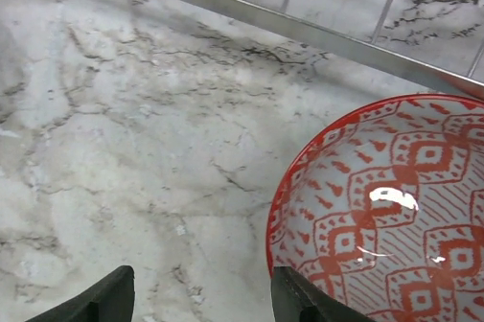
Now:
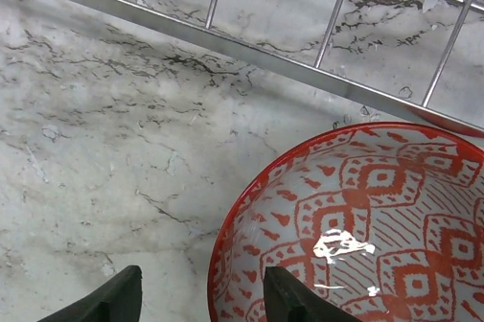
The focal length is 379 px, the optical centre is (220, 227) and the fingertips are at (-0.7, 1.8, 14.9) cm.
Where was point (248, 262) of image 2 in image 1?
[302, 224]
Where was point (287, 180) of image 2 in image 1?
[340, 151]
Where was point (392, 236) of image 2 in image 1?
[439, 211]
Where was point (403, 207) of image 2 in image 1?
[450, 184]
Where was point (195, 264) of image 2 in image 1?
[255, 229]
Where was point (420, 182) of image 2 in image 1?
[466, 158]
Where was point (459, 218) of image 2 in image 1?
out of view
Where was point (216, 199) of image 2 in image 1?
[278, 172]
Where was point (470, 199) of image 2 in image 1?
out of view
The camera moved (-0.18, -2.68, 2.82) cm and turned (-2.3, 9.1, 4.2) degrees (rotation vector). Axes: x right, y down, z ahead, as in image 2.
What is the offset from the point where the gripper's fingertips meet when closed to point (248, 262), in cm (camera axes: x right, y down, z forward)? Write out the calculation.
In image 1: (302, 224)
Lens distortion: small
With the camera's turn undone = (302, 224) rotated by (2.3, -9.1, -4.2) degrees = (240, 205)
Parallax in y = 205 - 262 = -57 px
Pixels from centre = 205 - 227 = -22 px
Depth = (focal length * move down - pixels from centre * move ahead) / parallax = (379 * (-2.68) - (-22) * 2.82) / (-57) = (-1015.72 - (-62.04)) / (-57) = -953.68 / (-57) = 16.7 cm
Right of the camera = (x - centre x) * depth / focal length = (248 - 220) * 16.7 / 379 = 1.2 cm
Down from the camera = (y - centre y) * depth / focal length = (262 - 227) * 16.7 / 379 = 1.5 cm
From the fingertips = (right, down, depth) - fingertips = (1.2, 1.5, 16.7) - (-0.7, 1.8, 14.9) = (1.9, -0.3, 1.8) cm
Between the fingers? maybe
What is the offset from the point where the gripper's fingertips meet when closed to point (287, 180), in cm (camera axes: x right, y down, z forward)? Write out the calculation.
In image 1: (340, 151)
Lens distortion: small
With the camera's turn undone = (340, 151) rotated by (2.3, -9.1, -4.2) degrees = (271, 132)
Parallax in y = 132 - 180 = -48 px
Pixels from centre = 132 - 227 = -95 px
Depth = (focal length * move down - pixels from centre * move ahead) / parallax = (379 * (-2.68) - (-95) * 2.82) / (-48) = (-1015.72 - (-267.9)) / (-48) = -747.82 / (-48) = 15.6 cm
Right of the camera = (x - centre x) * depth / focal length = (287 - 220) * 15.6 / 379 = 2.8 cm
Down from the camera = (y - centre y) * depth / focal length = (180 - 227) * 15.6 / 379 = -1.9 cm
From the fingertips = (right, down, depth) - fingertips = (2.8, -1.9, 15.6) - (-0.7, 1.8, 14.9) = (3.5, -3.7, 0.7) cm
Between the fingers? no
